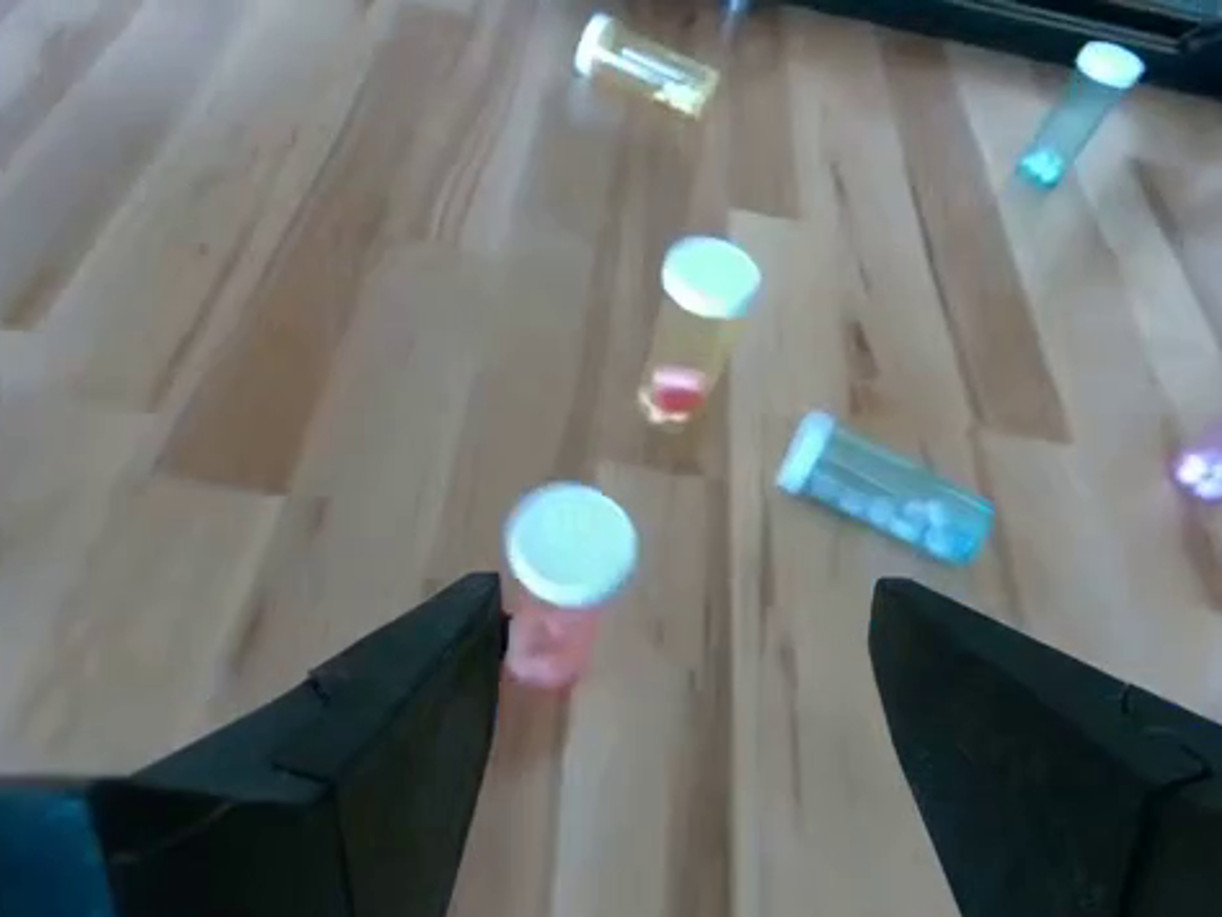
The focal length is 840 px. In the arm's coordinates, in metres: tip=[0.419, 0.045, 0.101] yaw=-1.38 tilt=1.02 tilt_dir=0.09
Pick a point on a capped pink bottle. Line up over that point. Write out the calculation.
Capped pink bottle: at (561, 582)
Going straight down, the gripper lands at: (592, 845)
Error right in the image ≈ -0.016 m
Error up in the image ≈ 0.036 m
Image right, in the arm's axes = (cos(yaw), sin(yaw)) = (cos(-1.38), sin(-1.38)) = (0.190, -0.982)
Image up, in the arm's axes = (-sin(yaw), cos(yaw)) = (0.982, 0.190)
Move = error right · image right + error up · image up = -0.016 · (0.190, -0.982) + 0.036 · (0.982, 0.190) = (0.032, 0.023) m
Target = tip + move = (0.419, 0.045) + (0.032, 0.023) = (0.451, 0.068) m
Distance to move = √(0.032² + 0.023²) = 0.039 m
Lined up to begin with (within 0.02 m)? 0.039 ≥ 0.02, so no
